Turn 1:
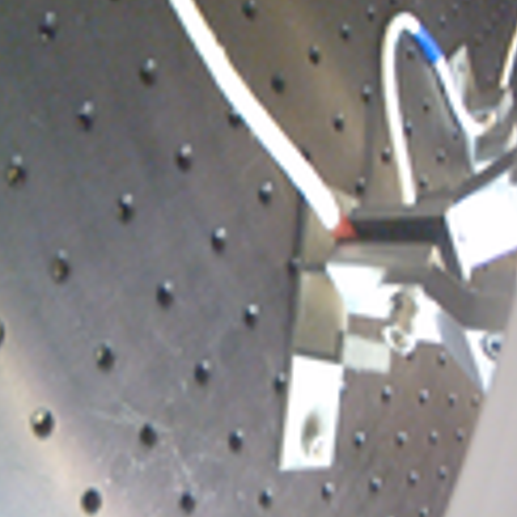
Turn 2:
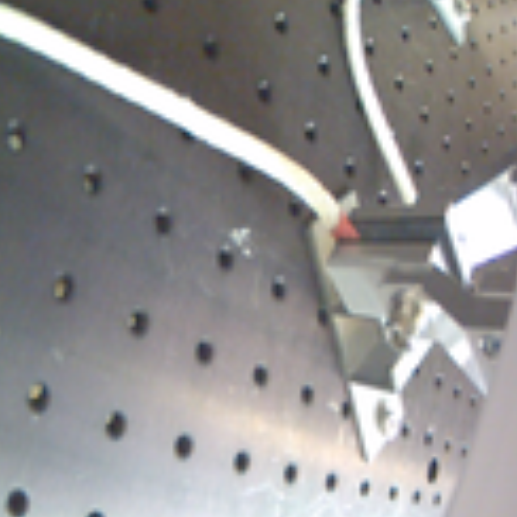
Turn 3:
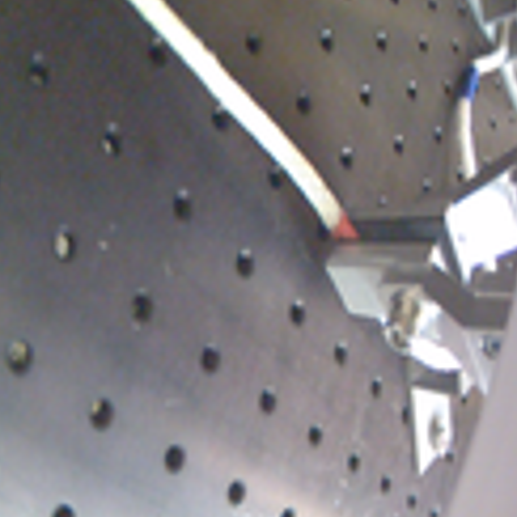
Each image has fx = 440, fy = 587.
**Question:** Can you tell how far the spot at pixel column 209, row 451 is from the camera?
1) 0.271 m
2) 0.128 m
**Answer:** 2

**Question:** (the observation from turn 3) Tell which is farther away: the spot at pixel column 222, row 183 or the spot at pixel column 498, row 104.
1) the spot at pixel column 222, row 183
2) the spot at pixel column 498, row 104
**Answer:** 2

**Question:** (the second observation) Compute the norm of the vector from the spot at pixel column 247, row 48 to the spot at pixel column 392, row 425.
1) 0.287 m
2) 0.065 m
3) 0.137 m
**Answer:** 3

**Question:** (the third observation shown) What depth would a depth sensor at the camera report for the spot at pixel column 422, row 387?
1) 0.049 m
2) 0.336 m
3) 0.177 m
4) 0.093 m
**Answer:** 3

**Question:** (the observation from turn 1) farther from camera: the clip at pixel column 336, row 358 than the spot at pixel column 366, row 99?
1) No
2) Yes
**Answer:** 1

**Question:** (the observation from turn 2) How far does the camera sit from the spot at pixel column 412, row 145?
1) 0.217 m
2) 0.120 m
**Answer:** 1

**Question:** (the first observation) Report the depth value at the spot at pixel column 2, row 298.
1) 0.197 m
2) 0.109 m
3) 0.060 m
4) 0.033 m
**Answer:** 2

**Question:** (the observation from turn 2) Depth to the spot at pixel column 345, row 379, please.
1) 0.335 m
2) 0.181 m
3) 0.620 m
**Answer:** 2

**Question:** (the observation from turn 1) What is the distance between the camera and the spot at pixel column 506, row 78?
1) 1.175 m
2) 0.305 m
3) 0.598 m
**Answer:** 2

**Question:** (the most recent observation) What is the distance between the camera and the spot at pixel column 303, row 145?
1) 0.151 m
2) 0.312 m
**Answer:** 1

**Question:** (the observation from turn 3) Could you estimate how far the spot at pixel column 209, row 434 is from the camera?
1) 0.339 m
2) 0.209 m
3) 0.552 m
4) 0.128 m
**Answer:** 4

